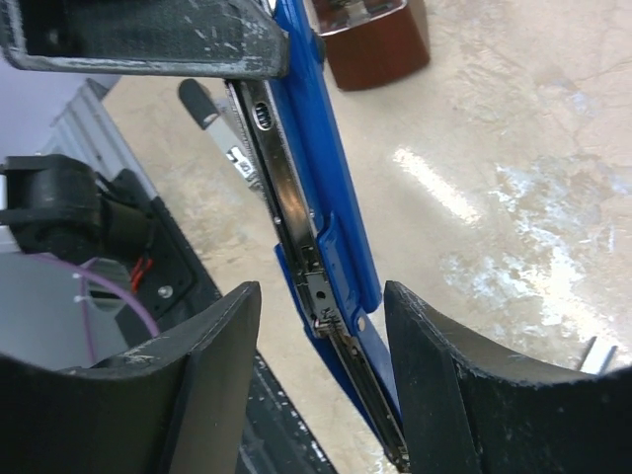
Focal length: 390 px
In the left-right direction, the brown wooden metronome at (x=376, y=39) is displaced from the claw by 4.6 centimetres right.
